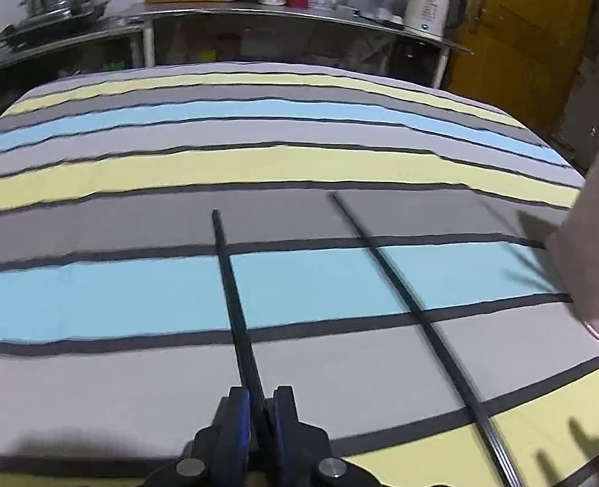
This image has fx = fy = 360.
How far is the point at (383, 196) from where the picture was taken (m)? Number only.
0.225
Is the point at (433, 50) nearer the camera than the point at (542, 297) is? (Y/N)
N
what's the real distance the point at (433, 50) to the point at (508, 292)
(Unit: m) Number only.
1.359
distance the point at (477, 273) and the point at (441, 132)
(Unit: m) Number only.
0.209
